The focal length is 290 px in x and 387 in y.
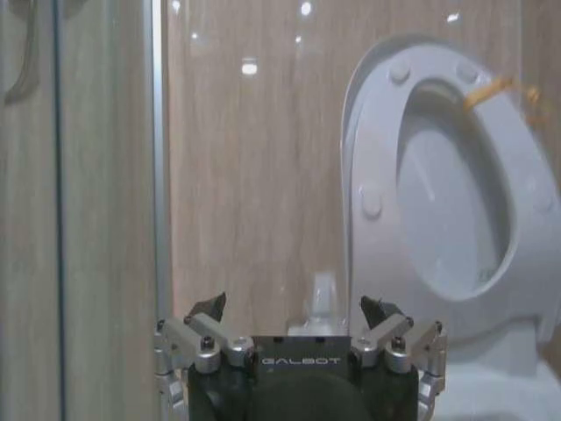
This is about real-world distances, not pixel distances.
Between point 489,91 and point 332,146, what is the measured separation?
15.14 inches

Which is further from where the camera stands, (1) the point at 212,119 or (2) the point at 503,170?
(1) the point at 212,119

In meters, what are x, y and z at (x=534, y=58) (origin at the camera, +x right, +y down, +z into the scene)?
(0.758, -0.348, 0.838)

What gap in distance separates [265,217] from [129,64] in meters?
0.468

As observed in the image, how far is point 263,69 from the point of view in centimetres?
80.9

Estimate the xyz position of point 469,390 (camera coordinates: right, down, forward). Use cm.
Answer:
(33.1, 23.4, 49.2)

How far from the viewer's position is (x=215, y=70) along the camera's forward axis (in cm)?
80.0

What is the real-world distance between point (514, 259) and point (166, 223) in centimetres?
76.3

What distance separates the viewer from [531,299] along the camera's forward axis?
0.467 meters

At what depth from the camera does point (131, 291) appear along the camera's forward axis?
0.693 metres

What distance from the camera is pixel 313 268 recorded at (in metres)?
0.813

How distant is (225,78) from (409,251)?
0.602 m

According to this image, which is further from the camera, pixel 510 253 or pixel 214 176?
pixel 214 176

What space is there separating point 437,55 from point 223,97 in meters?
0.534

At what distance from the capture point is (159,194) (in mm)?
764

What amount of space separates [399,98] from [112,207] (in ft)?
2.217

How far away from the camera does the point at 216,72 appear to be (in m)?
0.800

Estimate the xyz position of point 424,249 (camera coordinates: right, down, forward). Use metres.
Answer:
(0.274, 0.052, 0.539)

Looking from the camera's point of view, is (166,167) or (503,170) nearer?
(503,170)

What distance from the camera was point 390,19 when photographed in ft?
2.751

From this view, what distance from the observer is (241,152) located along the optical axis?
80.0 centimetres
